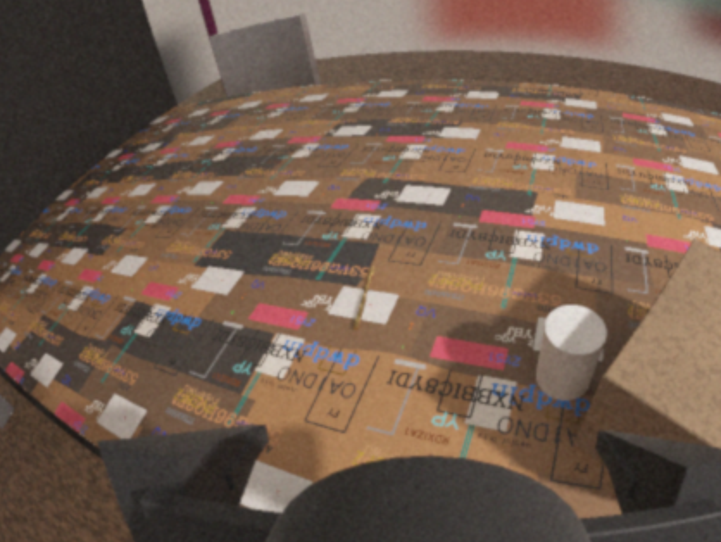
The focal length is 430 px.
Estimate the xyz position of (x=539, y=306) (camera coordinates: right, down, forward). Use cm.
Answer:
(12.7, 2.4, 28.6)

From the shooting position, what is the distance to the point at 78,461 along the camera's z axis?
1291 mm

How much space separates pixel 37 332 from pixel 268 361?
342 millimetres

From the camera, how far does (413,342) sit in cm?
28.7

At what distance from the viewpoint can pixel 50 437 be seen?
1.404 m

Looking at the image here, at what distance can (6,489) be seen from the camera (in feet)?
4.073

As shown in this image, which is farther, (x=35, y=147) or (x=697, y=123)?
(x=35, y=147)

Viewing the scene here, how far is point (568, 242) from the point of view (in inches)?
12.98

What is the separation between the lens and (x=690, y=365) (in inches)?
5.83

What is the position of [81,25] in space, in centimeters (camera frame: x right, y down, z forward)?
(-62.4, -54.1, 69.8)

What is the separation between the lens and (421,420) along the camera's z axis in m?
0.242

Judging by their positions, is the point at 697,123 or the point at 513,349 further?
the point at 697,123

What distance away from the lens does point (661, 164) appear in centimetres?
39.9

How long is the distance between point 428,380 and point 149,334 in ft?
0.840

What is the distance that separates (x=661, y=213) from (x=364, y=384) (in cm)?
32.0

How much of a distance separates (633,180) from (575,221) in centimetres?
11.6
